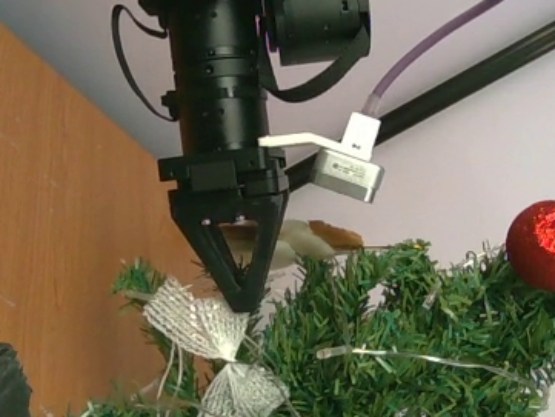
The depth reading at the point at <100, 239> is 67.6 centimetres.
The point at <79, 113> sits 75.8 centimetres from the camera.
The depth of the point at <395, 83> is 95.1 centimetres.
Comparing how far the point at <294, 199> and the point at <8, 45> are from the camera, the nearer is the point at <8, 45>.
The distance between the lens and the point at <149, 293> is 41.2 centimetres.
